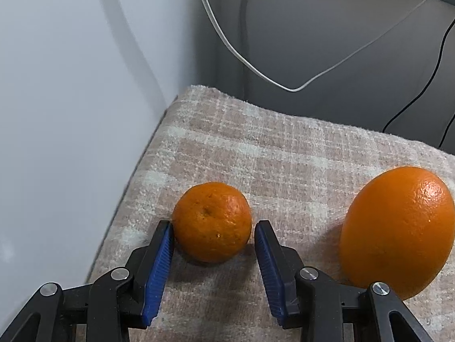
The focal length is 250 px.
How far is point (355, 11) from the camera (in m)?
0.22
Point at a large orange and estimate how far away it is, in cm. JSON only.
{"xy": [398, 230], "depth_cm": 7.7}
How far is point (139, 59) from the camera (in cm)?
12.8
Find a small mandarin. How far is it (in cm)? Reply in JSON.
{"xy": [212, 222], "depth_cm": 10.5}
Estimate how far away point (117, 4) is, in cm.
9.1
